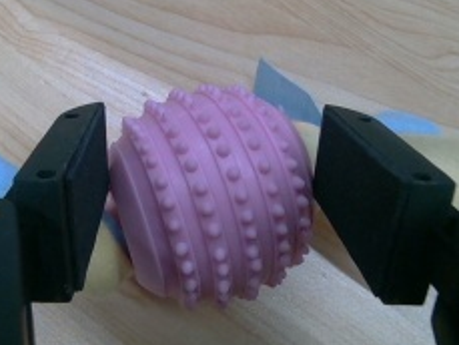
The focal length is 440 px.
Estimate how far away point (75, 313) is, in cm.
13.8
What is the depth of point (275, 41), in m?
0.19
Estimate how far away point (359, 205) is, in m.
0.08
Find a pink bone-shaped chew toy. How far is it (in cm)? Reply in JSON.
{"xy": [209, 157], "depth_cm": 9.3}
